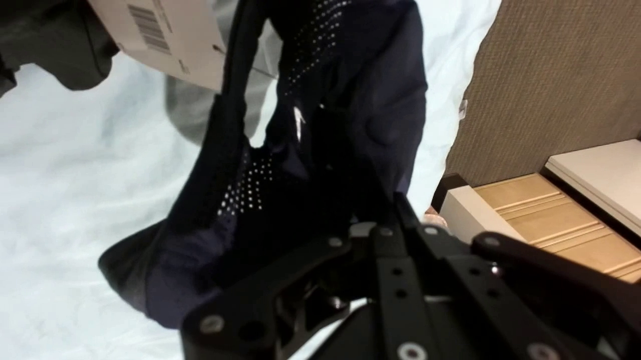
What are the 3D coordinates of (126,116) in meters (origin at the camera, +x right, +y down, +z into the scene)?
(-0.187, -0.062, 0.352)

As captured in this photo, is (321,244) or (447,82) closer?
(321,244)

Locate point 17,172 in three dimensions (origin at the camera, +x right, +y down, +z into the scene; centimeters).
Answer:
(-28.8, -0.8, 34.8)

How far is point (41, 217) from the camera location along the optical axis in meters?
0.38

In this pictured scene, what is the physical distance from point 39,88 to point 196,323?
0.33 m

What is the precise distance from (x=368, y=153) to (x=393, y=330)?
10.4cm

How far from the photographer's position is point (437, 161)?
569mm

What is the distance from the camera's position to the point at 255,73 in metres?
0.37

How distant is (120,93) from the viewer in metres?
0.34

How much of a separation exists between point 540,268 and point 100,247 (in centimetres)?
45.4

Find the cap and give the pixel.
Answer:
(385, 85)

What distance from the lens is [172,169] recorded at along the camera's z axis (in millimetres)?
402

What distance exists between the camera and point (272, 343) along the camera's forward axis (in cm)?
8.7

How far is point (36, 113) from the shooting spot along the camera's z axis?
0.32 m

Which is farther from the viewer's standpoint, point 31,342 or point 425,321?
point 31,342

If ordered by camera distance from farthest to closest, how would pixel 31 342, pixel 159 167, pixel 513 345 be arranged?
pixel 31 342 → pixel 159 167 → pixel 513 345

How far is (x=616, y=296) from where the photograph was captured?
0.09m

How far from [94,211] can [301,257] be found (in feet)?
1.23
